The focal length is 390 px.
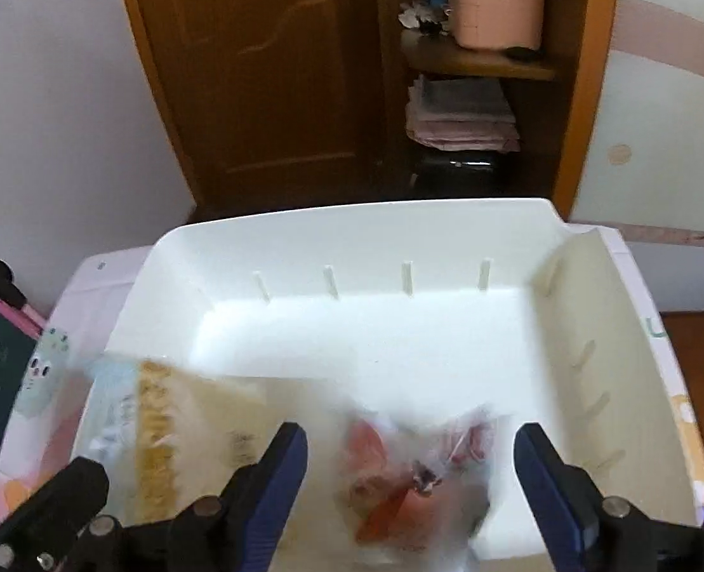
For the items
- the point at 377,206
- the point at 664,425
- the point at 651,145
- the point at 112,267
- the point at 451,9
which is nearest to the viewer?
the point at 664,425

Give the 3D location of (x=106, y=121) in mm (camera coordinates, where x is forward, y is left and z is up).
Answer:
(1003, 819, 550)

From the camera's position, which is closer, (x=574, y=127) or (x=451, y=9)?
(x=574, y=127)

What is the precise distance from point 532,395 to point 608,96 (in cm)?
63.5

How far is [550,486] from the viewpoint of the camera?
71 millimetres

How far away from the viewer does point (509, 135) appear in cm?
88.8

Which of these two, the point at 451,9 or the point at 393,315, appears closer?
the point at 393,315

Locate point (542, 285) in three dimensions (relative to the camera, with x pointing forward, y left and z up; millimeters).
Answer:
(281, -150, 3)

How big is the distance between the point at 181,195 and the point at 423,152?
1.05 m

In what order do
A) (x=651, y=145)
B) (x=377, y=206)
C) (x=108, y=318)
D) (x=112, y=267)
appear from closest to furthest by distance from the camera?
(x=377, y=206) < (x=108, y=318) < (x=112, y=267) < (x=651, y=145)

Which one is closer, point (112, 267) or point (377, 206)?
point (377, 206)

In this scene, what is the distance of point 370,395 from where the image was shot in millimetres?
260

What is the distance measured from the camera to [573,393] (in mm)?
223

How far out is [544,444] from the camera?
0.09 meters

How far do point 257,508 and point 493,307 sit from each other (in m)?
0.25

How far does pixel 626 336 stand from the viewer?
0.17 m

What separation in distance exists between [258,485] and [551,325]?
251mm

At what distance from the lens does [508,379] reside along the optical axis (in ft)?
0.82

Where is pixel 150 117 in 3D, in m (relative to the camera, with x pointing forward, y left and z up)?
(1.234, 0.782, 0.646)

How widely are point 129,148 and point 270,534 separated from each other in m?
1.43

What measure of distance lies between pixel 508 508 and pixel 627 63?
0.73 metres

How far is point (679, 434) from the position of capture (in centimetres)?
11.6

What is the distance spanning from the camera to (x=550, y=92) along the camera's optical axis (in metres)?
0.64
